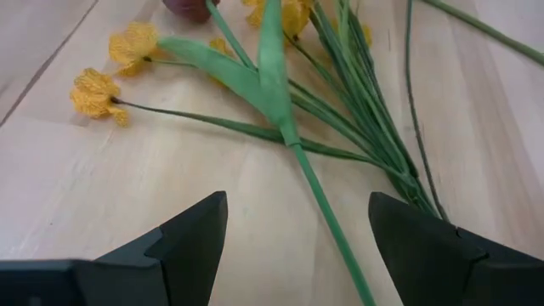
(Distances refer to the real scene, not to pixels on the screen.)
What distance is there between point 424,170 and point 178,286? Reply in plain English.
Approximately 139 mm.

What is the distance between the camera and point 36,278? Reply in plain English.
Depth: 35 mm.

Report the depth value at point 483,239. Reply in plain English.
The depth is 68 mm.

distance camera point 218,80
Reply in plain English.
That's 172 mm.

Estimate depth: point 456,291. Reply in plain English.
63 mm, roughly.

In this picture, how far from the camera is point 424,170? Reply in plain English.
I'd estimate 152 mm.

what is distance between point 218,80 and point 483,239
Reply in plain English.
It's about 152 mm.

